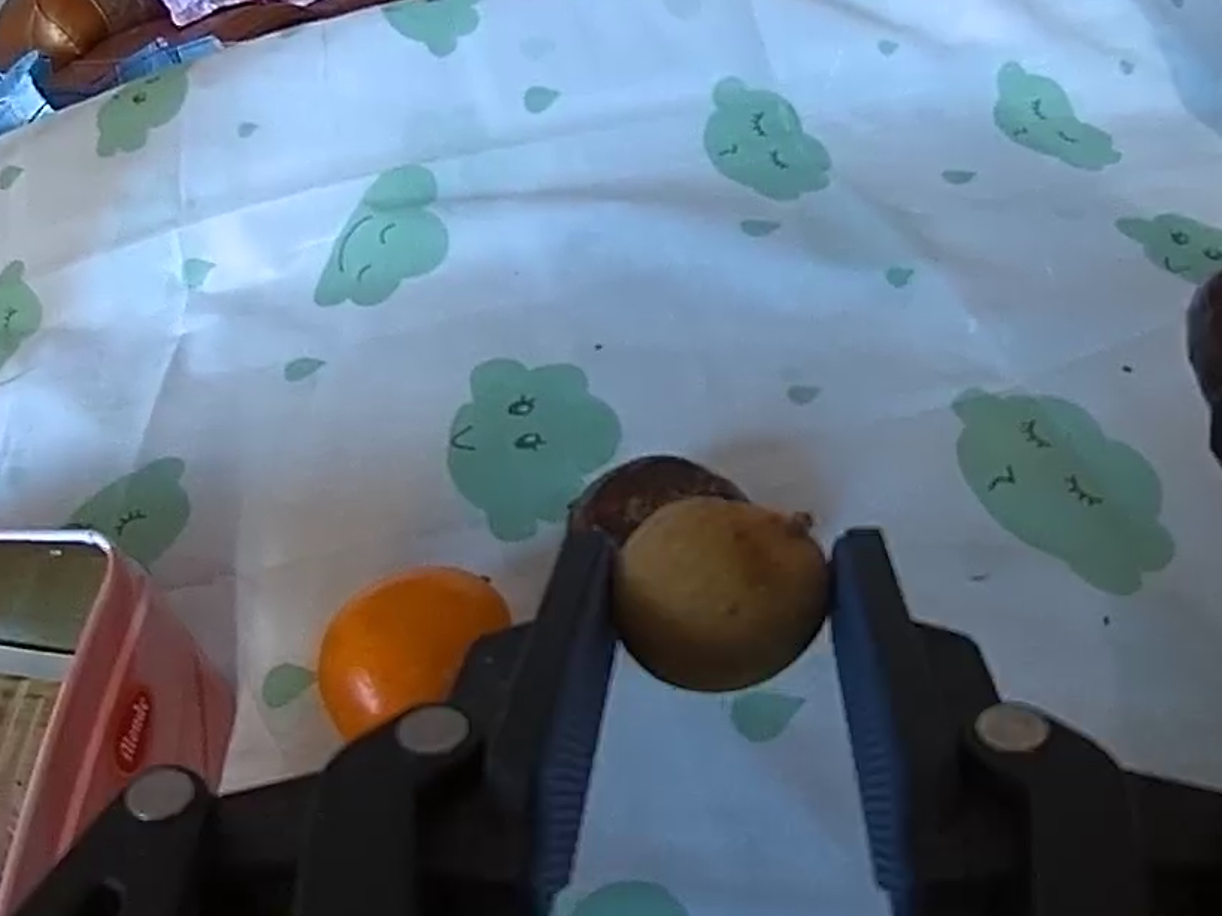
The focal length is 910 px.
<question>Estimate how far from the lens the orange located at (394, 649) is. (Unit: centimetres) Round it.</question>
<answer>roughly 14 centimetres</answer>
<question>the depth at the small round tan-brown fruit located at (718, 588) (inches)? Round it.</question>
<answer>roughly 4 inches</answer>
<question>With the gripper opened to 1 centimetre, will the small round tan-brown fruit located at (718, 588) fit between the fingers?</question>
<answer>no</answer>
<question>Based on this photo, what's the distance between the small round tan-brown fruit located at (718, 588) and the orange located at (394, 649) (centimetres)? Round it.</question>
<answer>roughly 7 centimetres</answer>
